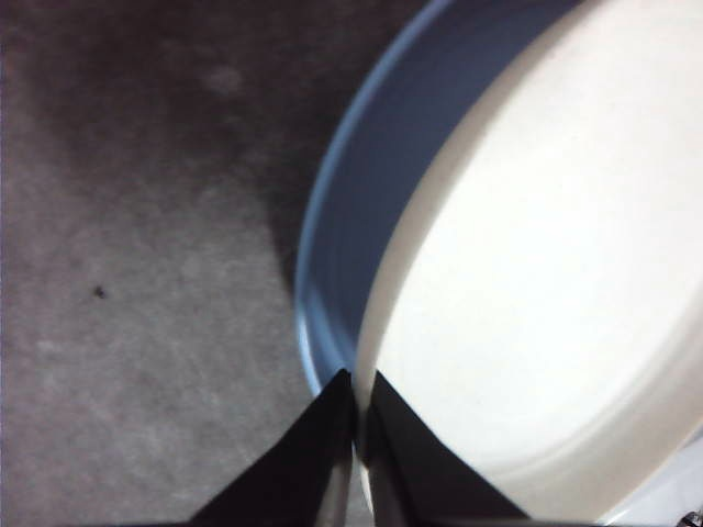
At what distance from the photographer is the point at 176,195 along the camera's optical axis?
140mm

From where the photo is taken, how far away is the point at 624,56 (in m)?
0.123

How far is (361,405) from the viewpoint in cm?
10.4

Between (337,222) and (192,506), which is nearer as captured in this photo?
(337,222)

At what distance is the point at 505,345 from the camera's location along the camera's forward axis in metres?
0.169

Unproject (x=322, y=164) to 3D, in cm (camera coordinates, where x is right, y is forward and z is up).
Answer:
(-1.1, 15.2, 3.1)

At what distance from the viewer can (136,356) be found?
156mm

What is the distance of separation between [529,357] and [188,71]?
5.66 inches

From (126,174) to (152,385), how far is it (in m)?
0.070

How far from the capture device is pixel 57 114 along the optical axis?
122mm

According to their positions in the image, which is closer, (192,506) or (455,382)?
(455,382)

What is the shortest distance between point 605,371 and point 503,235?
0.107 m

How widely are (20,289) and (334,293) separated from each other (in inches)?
3.59

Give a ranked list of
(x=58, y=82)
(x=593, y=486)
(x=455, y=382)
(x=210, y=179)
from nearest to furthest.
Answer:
(x=58, y=82), (x=210, y=179), (x=455, y=382), (x=593, y=486)

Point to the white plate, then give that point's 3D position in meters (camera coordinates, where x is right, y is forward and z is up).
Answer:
(538, 286), at (0.059, 0.164, -0.007)

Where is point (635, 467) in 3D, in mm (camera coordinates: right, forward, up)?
(120, 219, -89)

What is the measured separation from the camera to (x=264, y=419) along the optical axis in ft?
0.608

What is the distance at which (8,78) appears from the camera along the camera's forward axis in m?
0.115

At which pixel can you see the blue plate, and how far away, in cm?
(374,165), 16.4 cm
